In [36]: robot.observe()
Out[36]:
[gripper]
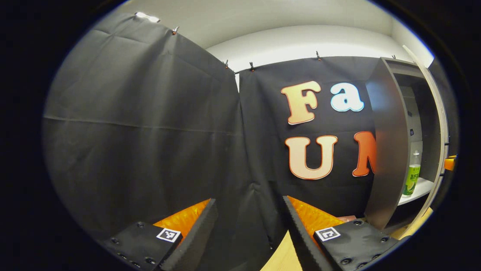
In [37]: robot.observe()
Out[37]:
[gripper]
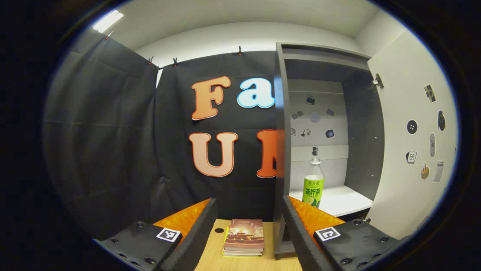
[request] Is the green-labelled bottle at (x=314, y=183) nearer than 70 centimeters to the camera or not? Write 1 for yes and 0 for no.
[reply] 1
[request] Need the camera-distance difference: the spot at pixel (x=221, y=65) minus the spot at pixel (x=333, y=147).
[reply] ~33.3 centimeters
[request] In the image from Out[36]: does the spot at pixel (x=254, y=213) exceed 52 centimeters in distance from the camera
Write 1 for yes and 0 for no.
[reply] 1
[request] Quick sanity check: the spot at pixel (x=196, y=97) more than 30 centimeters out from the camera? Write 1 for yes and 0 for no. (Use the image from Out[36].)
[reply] 1
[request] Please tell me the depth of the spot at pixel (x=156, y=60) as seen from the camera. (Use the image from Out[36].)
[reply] ~40.2 centimeters
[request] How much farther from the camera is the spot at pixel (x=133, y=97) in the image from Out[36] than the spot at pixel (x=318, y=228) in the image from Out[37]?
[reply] 26.8 centimeters
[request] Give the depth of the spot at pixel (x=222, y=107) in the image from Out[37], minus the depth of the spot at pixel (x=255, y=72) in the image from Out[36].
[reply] -23.0 centimeters
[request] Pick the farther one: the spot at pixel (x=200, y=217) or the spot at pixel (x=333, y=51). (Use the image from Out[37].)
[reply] the spot at pixel (x=333, y=51)
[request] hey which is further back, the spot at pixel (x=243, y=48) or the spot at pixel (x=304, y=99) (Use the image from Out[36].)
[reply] the spot at pixel (x=243, y=48)
